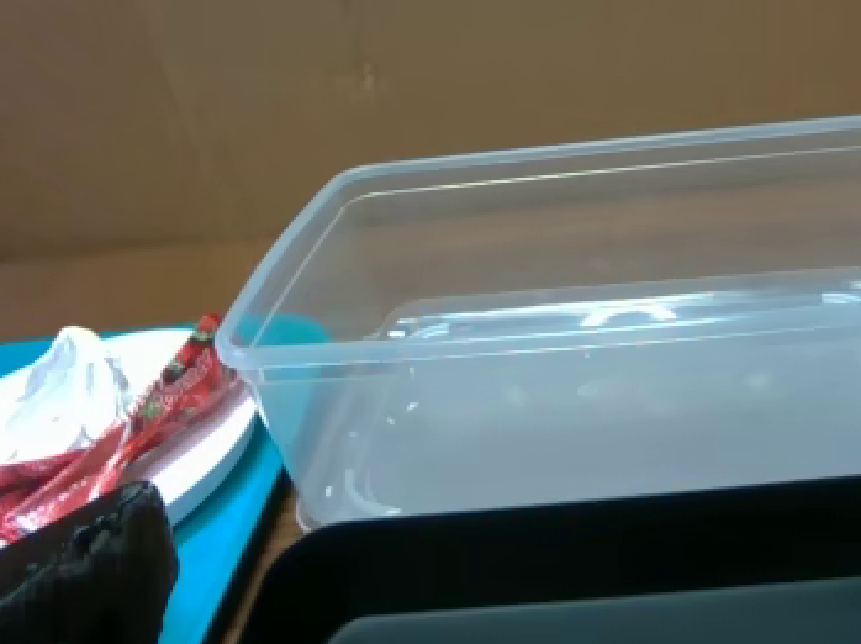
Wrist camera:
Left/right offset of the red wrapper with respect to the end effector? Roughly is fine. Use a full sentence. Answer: With respect to the gripper tips, the lateral displacement of the red wrapper is 23cm left.
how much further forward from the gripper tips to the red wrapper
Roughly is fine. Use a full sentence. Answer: The approach-axis offset between the TCP and the red wrapper is 20cm.
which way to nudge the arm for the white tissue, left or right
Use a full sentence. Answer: Compared with the jaws, the white tissue is off to the left.
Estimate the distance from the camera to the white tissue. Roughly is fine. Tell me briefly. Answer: Measured from the camera, the white tissue is 38cm away.
